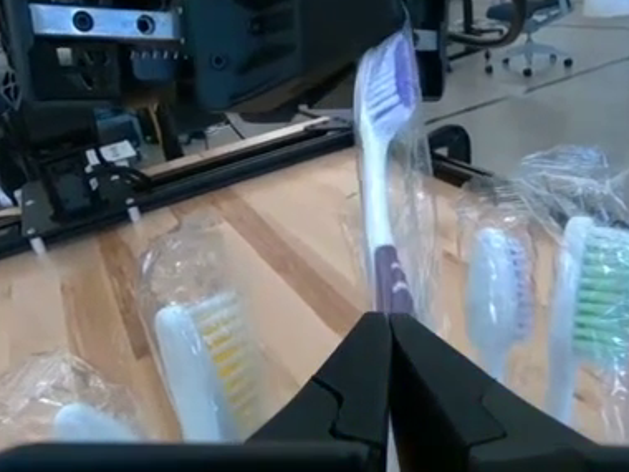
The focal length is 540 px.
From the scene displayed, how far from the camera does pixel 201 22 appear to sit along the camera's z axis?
18.6 centimetres

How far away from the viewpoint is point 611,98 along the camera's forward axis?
3523 mm

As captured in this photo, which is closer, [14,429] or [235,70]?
[235,70]

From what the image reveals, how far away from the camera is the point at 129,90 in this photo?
0.662 ft

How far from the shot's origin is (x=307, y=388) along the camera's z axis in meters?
0.07

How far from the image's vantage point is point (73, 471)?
0.04 m

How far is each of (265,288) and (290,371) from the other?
11.2 centimetres

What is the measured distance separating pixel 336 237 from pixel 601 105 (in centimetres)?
354.7

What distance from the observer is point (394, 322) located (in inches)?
3.93

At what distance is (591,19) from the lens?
221.62 inches

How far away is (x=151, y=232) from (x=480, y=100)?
12.292 feet

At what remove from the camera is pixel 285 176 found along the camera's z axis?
0.70 meters

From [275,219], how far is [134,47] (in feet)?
1.28

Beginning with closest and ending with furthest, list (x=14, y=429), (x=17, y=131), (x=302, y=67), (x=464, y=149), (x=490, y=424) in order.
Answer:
(x=490, y=424) → (x=302, y=67) → (x=14, y=429) → (x=17, y=131) → (x=464, y=149)

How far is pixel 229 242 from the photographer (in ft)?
1.79

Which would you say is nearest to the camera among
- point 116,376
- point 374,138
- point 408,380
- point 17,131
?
point 408,380

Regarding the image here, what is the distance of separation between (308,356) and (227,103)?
21.9cm

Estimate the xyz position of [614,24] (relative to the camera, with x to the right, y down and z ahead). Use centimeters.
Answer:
(303.4, -213.7, 529.6)

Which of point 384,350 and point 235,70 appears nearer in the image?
point 384,350

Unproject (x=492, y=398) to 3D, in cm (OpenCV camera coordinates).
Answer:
(2.3, 2.1, 6.8)

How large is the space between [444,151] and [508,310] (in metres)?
0.53

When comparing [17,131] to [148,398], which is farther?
[17,131]

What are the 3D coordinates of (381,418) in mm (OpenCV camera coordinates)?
(8, 22, 64)
